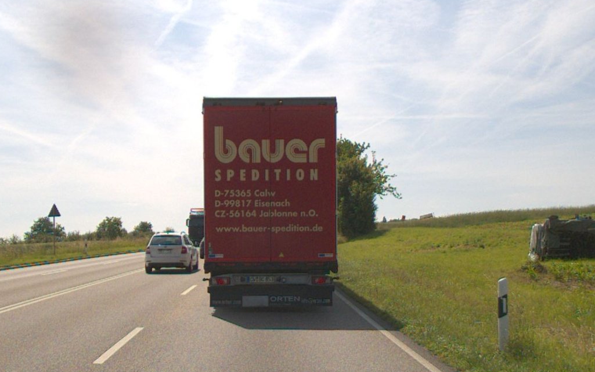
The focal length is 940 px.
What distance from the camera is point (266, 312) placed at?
1773 centimetres

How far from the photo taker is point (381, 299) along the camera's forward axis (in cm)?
1981

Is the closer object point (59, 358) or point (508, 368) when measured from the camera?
point (508, 368)

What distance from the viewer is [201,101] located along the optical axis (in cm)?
1712

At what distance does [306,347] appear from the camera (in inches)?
490

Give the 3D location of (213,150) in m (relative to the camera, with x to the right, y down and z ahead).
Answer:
(-1.56, -0.63, 17.45)

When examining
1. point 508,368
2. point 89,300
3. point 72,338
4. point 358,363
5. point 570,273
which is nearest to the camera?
point 508,368

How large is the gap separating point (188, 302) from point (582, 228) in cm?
2364

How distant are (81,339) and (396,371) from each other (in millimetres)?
5004

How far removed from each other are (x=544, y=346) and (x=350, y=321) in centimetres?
403

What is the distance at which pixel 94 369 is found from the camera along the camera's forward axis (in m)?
10.2

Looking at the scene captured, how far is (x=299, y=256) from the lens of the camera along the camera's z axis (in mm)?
17496

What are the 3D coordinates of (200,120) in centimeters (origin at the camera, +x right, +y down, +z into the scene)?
(-179, -115, 1732)

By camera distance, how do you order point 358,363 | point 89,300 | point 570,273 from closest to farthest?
point 358,363 → point 89,300 → point 570,273

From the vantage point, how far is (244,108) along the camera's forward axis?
17348mm

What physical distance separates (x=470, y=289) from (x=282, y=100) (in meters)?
8.16

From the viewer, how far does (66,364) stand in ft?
34.9

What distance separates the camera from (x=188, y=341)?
12.9m

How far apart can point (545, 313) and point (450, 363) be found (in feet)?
24.2

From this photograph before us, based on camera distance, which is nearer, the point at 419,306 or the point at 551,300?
the point at 419,306

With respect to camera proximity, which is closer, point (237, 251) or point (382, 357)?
point (382, 357)

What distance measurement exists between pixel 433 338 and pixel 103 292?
1286cm

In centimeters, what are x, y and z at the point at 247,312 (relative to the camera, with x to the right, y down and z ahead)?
(-95, 229, 1773)
